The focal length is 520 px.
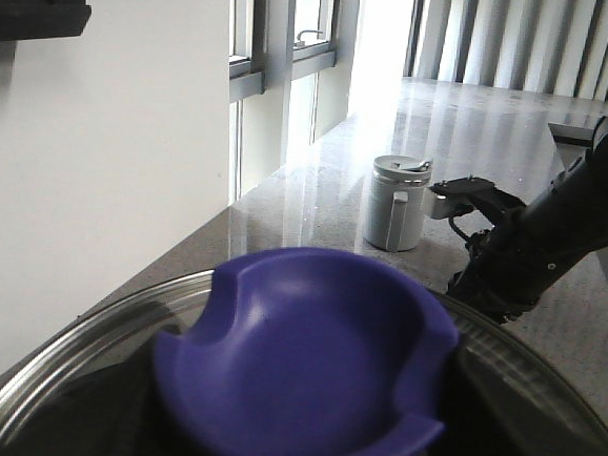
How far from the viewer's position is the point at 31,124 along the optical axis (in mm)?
449

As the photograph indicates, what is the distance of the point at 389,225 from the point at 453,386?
650mm

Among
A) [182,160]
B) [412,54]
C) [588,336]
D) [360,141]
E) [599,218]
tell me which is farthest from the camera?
[412,54]

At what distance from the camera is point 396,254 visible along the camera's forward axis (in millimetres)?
752

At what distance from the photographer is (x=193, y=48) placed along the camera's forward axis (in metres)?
0.662

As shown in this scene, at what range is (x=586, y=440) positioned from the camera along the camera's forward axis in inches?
2.90

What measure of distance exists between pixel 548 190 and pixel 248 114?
135.1cm

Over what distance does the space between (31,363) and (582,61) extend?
2.364 metres

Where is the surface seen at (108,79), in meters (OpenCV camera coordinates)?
(-0.198, -0.151, 0.527)

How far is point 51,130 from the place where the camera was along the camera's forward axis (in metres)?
0.470

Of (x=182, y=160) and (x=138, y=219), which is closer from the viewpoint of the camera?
(x=138, y=219)

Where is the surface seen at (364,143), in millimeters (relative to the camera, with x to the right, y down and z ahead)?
(147, -206, 1256)

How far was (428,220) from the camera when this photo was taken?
86.9 centimetres

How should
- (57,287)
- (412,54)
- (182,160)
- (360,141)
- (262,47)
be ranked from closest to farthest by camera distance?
(57,287), (182,160), (360,141), (262,47), (412,54)

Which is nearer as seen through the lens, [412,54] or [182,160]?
[182,160]

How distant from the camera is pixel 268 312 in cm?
10.4

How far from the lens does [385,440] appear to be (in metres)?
0.079

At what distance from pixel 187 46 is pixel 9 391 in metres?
0.574

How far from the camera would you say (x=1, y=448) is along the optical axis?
0.067 metres

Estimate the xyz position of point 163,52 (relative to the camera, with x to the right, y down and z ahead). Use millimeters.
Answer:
(-164, -206, 606)

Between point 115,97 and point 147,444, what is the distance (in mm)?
511

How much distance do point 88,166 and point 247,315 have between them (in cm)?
47.7

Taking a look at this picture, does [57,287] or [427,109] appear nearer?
[57,287]
